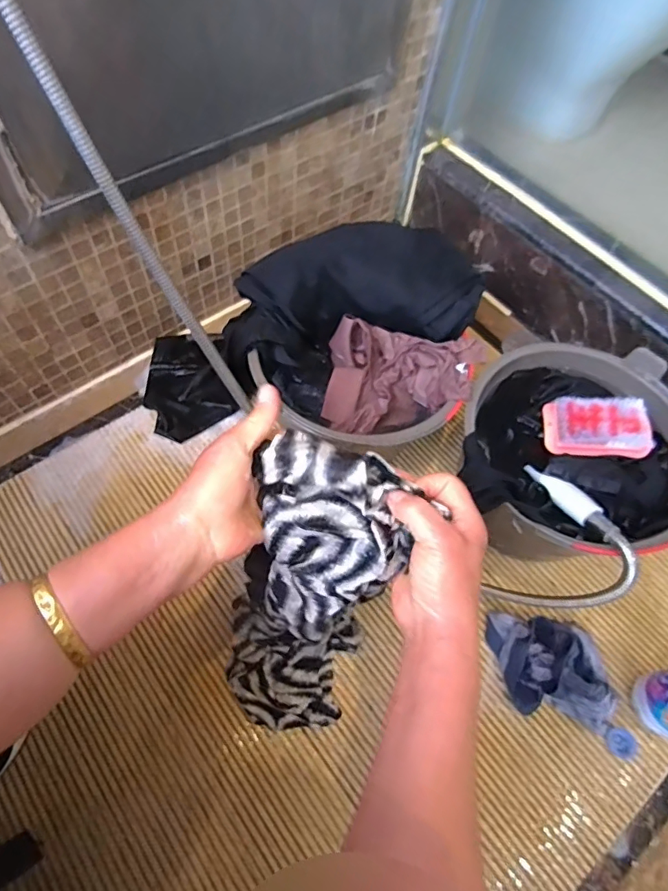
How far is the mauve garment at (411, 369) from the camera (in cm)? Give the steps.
Edges: (330, 359), (483, 359)
True size ≈ 19.5 cm
Apparent size = 483 - 330 = 153 px
Focal length ≈ 520 px
Distance = focal length * true size / apparent size = 520 * 19.5 / 153 = 66.3 cm
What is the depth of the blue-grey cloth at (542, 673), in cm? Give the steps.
Edges: (488, 613), (601, 735)
True size ≈ 19.8 cm
Apparent size = sqrt((601 - 488)^2 + (735 - 613)^2) = 166 px
Distance = focal length * true size / apparent size = 520 * 19.8 / 166 = 62.0 cm
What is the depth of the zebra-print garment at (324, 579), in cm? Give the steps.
Edges: (345, 449), (283, 730)
True size ≈ 27.3 cm
Apparent size = sqrt((345 - 283)^2 + (730 - 449)^2) = 288 px
Distance = focal length * true size / apparent size = 520 * 27.3 / 288 = 49.3 cm
